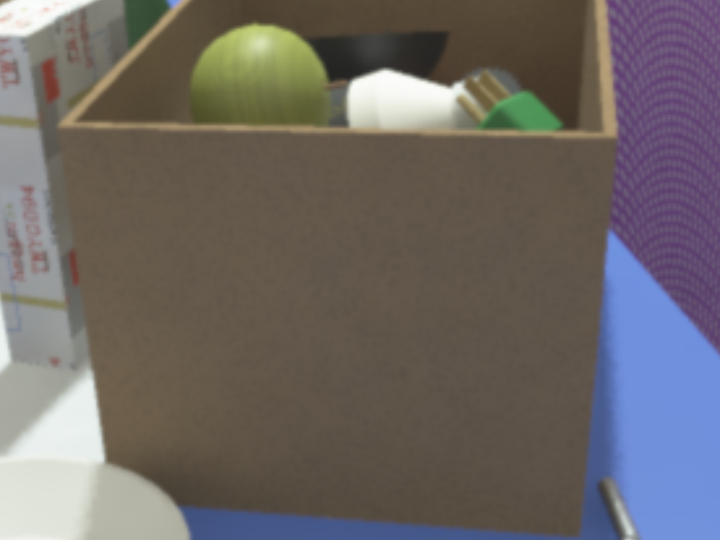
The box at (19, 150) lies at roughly 23.6 in from the camera.
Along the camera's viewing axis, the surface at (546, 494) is 20.1 in out.
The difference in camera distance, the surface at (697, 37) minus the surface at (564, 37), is 20.6 in.
